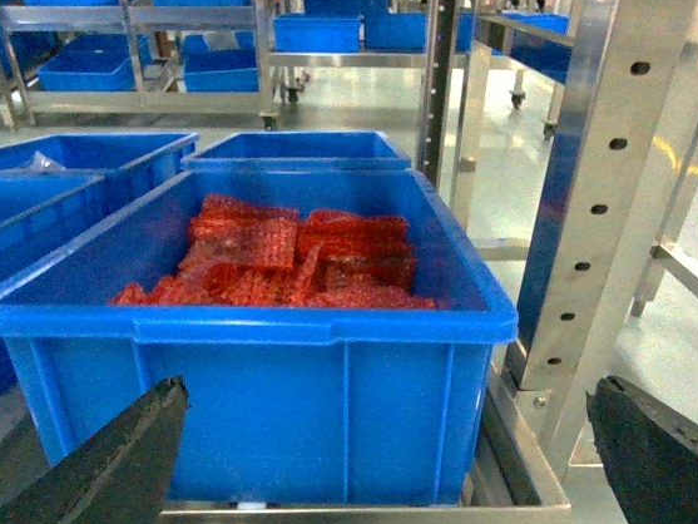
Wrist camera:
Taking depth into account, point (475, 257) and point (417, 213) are 0.25 m apart.
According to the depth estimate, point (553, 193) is 0.40 m from the camera.
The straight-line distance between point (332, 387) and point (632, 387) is 0.24 m.
